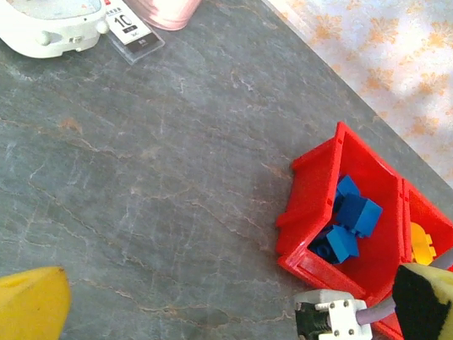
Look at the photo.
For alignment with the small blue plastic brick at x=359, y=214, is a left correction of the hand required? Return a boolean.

false

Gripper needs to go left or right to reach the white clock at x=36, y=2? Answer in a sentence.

The white clock at x=36, y=2 is positioned to the gripper's left.

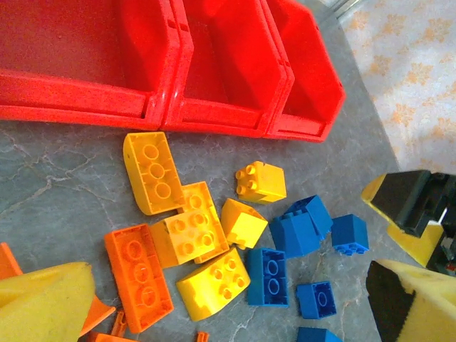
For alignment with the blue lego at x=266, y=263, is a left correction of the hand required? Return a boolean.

false

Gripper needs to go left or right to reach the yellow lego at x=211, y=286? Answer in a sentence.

The yellow lego at x=211, y=286 is positioned to the gripper's left.

